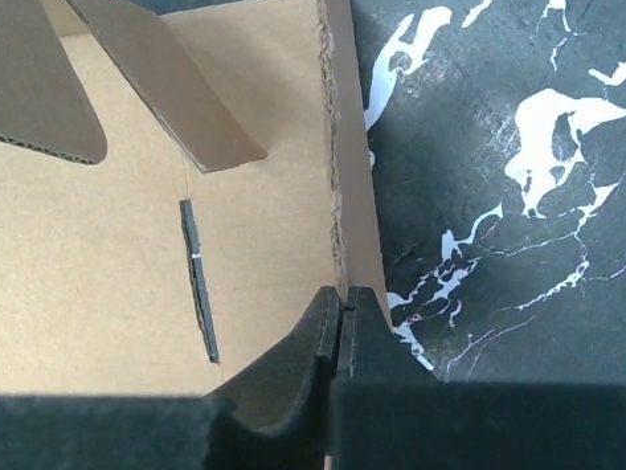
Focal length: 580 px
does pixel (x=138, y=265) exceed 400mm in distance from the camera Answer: Nope.
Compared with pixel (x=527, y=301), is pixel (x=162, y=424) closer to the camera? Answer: Yep.
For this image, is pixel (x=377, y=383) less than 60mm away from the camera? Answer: Yep.
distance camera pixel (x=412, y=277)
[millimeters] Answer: 192mm.
